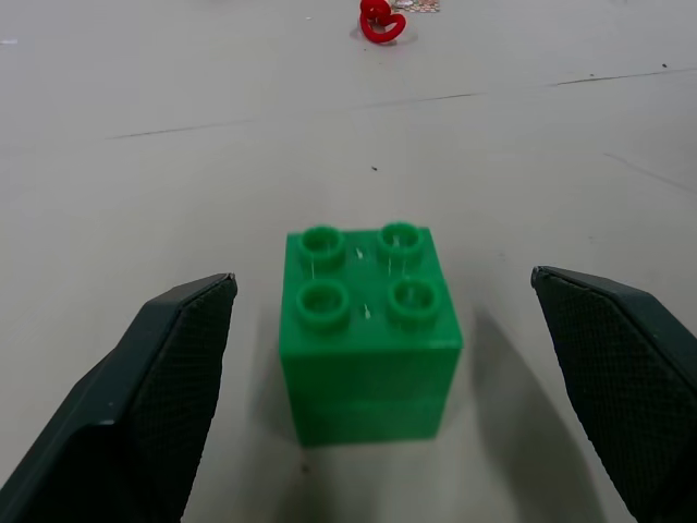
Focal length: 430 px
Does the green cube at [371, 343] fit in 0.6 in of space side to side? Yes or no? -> no
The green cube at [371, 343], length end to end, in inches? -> 1.9 in
